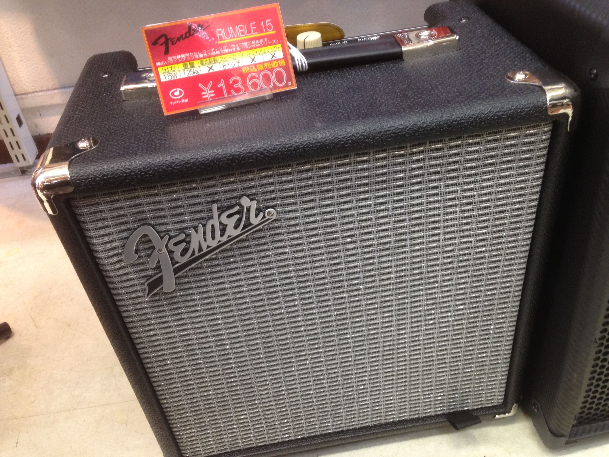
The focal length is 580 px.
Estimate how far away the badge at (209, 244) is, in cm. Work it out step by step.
Edge pixels: (145, 299), (273, 208)
Real size ≈ 11.8 cm
Size in pixels = √((273 − 145)² + (299 − 208)²) = 157 px
Depth = focal length × real size / size in pixels = 580 × 11.8 / 157 = 43.6 cm
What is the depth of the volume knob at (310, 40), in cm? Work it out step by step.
Edge pixels: (296, 40), (322, 40)
Real size ≈ 2.3 cm
Size in pixels = 322 − 296 = 26 px
Depth = focal length × real size / size in pixels = 580 × 2.3 / 26 = 51.3 cm
